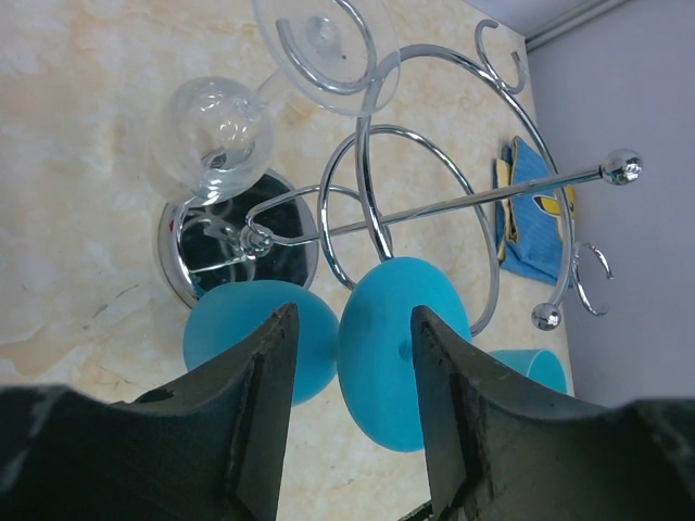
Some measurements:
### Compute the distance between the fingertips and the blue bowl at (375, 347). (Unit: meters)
0.014 m

